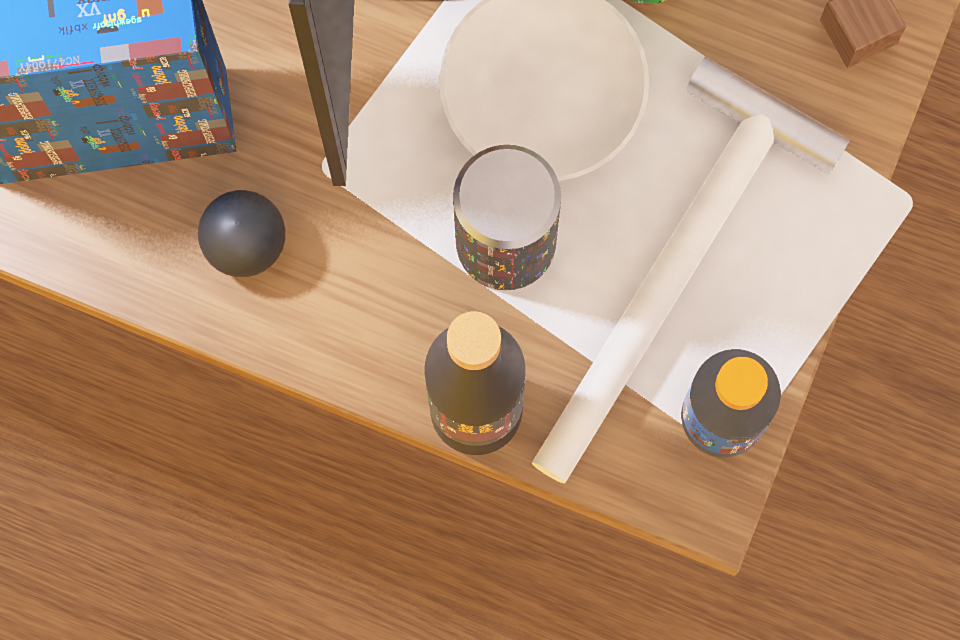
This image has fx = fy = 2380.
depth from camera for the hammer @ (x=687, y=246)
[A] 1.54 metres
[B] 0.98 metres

A

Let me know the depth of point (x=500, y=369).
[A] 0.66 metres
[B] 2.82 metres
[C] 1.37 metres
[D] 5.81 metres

C

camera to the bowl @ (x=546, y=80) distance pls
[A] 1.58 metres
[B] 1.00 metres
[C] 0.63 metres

A

